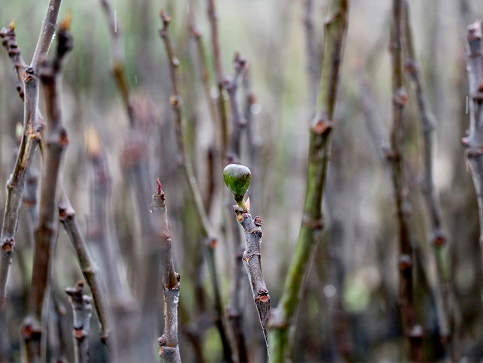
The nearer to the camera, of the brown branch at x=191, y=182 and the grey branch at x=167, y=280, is the grey branch.
